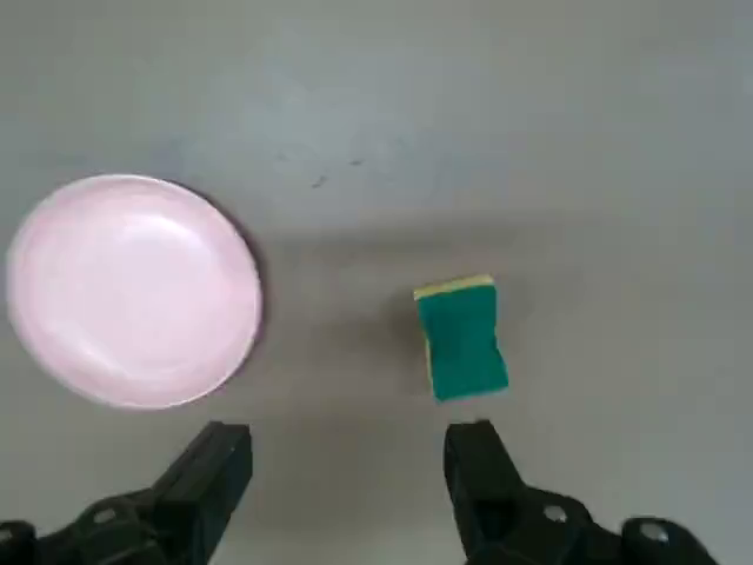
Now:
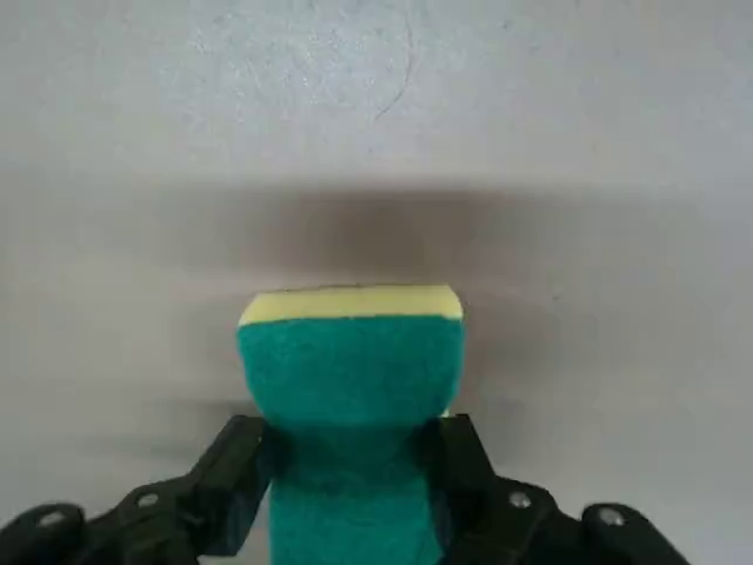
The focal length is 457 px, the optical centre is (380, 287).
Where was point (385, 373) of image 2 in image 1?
[470, 305]
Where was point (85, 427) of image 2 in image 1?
[345, 356]
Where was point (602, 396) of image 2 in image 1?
[550, 307]
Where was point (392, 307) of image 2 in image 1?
[468, 283]
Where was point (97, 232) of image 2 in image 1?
[350, 274]
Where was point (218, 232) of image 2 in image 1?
[396, 267]
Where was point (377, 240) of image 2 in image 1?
[455, 261]
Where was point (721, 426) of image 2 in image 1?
[599, 312]
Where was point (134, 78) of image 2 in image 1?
[364, 217]
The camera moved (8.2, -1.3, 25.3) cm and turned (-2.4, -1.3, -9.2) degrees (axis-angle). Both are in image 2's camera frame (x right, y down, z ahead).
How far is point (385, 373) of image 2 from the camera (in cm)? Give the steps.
Same point in image 1: (470, 305)
Lens distortion: small
With the camera's turn undone = (470, 305) rotated by (2.4, 1.3, 9.2) degrees = (478, 301)
Parallax in x = 478 - 385 = 93 px
Pixels from centre = 478 - 380 = 98 px
Depth = (focal length * move right - pixels from centre * move ahead) / parallax = (457 * 8.2 - 98 * 25.3) / 93 = (3747.4 - 2479.4) / 93 = 1268 / 93 = 13.6 cm
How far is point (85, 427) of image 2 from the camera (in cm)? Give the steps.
Same point in image 1: (345, 356)
Lens distortion: small
With the camera's turn undone = (345, 356) rotated by (2.4, 1.3, 9.2) degrees = (347, 331)
Parallax in x = 347 - 85 = 262 px
Pixels from centre = 347 - 380 = -33 px
Depth = (focal length * move right - pixels from centre * move ahead) / parallax = (457 * 8.2 - (-33) * 25.3) / 262 = (3747.4 - (-834.9)) / 262 = 4582.3 / 262 = 17.5 cm
